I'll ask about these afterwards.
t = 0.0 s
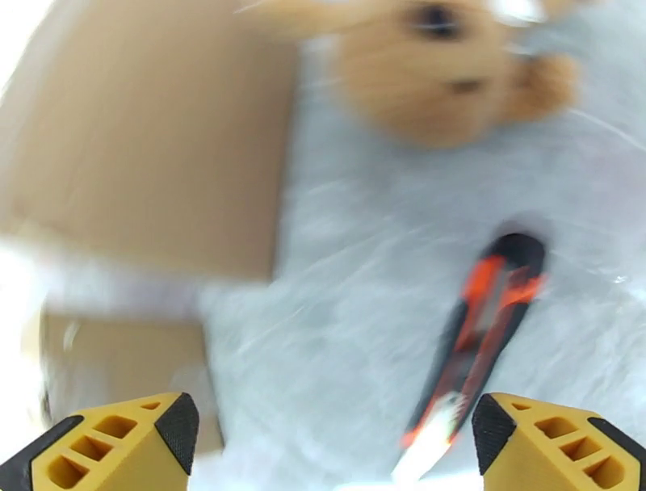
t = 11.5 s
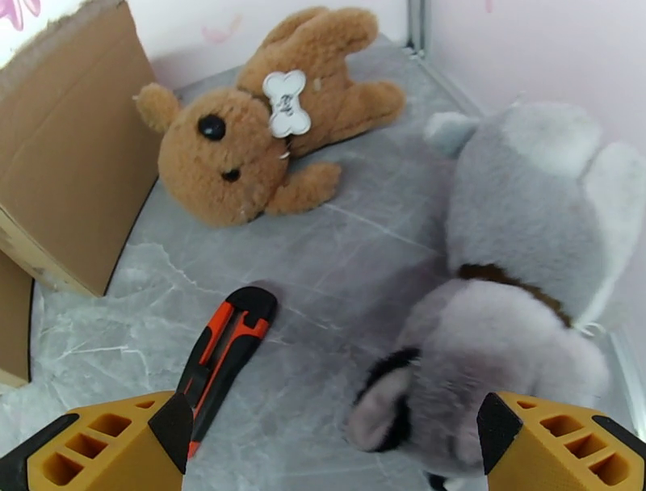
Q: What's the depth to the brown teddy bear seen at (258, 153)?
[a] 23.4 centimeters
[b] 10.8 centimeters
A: a
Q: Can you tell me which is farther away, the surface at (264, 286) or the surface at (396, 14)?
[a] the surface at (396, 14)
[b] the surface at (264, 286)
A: a
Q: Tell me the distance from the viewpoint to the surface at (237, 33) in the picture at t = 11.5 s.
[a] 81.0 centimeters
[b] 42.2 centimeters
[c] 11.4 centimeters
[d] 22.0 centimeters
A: b
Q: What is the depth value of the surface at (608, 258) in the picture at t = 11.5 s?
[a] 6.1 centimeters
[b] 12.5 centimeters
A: b
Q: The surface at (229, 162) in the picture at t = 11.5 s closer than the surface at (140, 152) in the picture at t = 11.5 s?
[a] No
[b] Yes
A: b
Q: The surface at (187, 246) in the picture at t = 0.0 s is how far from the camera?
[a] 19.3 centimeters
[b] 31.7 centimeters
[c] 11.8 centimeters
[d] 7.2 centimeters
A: a
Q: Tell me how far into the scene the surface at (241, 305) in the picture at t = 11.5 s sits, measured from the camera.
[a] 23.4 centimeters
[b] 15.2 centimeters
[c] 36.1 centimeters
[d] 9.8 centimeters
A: a
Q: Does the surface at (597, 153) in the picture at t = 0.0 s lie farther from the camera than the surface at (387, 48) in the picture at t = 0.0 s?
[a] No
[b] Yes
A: b
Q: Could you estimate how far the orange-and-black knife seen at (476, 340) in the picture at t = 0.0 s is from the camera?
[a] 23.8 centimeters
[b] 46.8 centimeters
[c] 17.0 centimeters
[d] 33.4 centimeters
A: c
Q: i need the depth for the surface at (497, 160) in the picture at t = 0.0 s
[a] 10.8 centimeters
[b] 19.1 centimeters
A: b
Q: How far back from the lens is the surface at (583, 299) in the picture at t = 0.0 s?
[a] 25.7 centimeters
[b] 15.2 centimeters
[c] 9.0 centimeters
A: b
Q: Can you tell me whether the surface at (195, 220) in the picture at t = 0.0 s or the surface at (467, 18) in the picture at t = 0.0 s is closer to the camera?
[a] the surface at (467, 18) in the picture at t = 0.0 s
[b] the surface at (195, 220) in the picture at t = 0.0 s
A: a
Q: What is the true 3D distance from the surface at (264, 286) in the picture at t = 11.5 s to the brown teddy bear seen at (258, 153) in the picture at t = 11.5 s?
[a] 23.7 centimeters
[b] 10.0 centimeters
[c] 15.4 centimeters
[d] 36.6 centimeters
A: b
